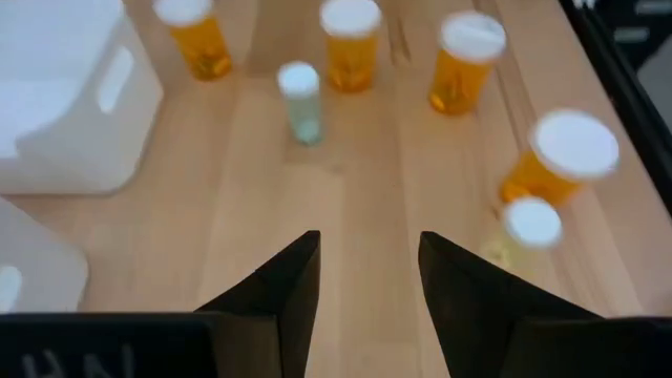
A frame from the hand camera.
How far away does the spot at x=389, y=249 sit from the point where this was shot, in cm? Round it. 23cm
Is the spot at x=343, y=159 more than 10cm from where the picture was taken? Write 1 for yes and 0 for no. 1
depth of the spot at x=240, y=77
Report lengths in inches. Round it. 13in
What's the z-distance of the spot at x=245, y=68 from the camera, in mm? 325mm
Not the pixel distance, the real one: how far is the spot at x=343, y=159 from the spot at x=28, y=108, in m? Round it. 0.29m
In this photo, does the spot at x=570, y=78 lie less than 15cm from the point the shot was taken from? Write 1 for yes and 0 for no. 0
